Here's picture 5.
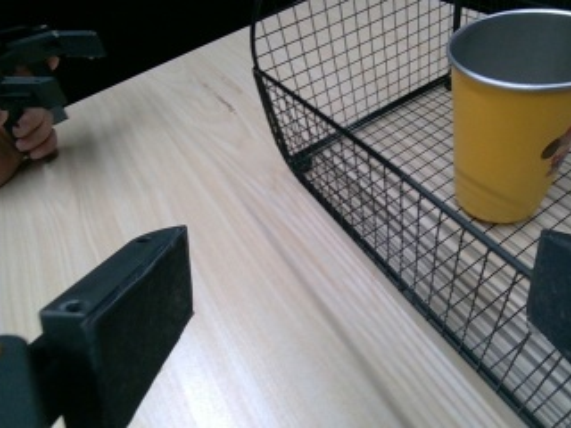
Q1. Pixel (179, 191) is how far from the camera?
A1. ~37.4 cm.

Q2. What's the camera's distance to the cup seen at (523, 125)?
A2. ~18.6 cm.

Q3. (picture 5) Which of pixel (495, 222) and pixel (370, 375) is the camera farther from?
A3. Pixel (495, 222).

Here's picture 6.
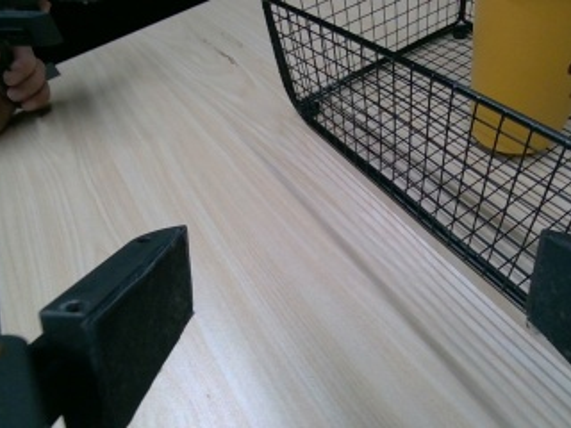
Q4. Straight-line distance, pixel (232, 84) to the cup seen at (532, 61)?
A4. ~28.4 cm.

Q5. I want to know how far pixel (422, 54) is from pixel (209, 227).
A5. ~25.7 cm.

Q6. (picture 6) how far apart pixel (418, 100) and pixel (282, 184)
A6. ~13.6 cm.

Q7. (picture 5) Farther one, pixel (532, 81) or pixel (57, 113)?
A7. Pixel (57, 113).

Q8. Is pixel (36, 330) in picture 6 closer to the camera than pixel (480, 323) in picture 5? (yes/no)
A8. No.

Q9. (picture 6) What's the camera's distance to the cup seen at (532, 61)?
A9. ~19.3 cm.

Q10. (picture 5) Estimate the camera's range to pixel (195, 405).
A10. ~23.7 cm.

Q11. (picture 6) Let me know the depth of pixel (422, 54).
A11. ~35.9 cm.

